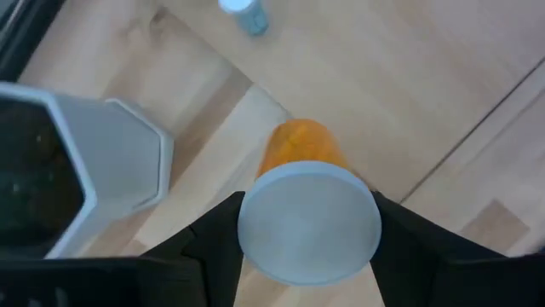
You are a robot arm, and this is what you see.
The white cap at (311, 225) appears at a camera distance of 8cm.
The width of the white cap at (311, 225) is 4cm.
